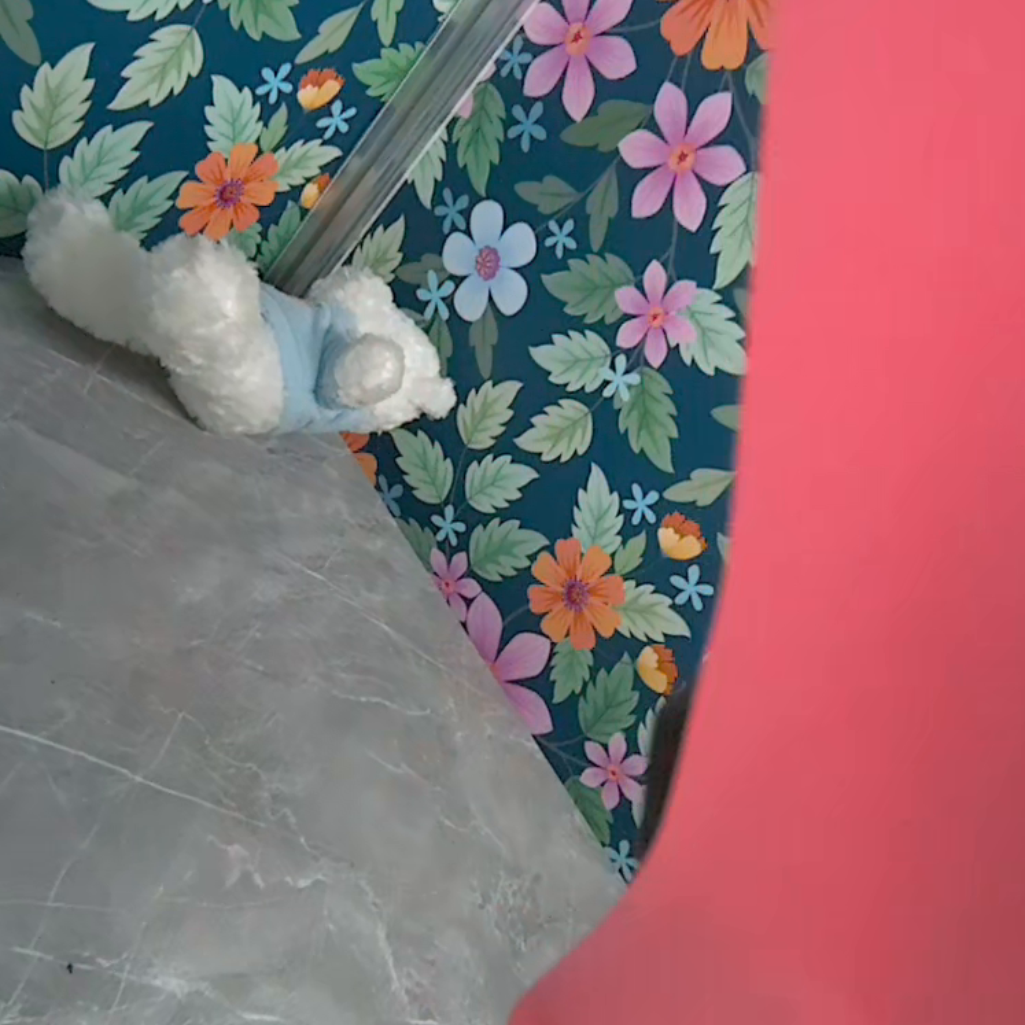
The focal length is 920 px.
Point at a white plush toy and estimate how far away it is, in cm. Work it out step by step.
Location: (284, 372)
Opposite edges: (35, 284), (453, 393)
Apparent size = sqrt((453 - 35)^2 + (393 - 284)^2) = 432 px
Physical size ≈ 29.3 cm
Distance from the camera = focal length * physical size / apparent size = 920 * 29.3 / 432 = 62.4 cm
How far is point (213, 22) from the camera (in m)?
0.576
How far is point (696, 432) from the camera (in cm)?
70.6
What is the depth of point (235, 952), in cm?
45.7
